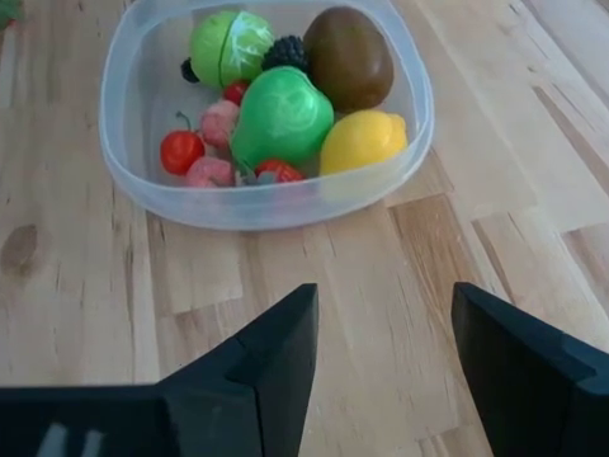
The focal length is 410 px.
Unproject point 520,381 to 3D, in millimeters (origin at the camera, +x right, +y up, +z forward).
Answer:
(38, -27, 68)

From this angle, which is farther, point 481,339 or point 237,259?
point 237,259

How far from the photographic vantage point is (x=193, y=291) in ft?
0.710

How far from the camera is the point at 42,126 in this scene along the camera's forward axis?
10.87 inches

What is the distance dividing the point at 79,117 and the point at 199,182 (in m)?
0.114

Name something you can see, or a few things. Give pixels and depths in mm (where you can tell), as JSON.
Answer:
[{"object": "clear round tupperware", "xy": [128, 151]}, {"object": "yellow lemon", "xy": [363, 137], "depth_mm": 205}, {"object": "brown kiwi", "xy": [349, 56], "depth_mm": 225}]

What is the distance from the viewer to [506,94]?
0.895ft

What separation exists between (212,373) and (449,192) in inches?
8.05

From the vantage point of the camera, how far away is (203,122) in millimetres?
244

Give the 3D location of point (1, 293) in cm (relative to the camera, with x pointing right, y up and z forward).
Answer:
(-15.0, -3.3, 22.2)

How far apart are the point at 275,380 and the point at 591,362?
5.0 cm

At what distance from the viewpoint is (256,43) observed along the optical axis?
0.779 feet

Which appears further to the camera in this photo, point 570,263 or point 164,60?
point 164,60

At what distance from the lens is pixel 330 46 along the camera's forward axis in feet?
0.758

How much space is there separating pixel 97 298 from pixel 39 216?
64 mm

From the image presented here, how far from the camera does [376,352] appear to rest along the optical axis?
195 mm

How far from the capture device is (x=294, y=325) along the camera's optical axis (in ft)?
0.264

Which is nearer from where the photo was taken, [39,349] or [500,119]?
[39,349]
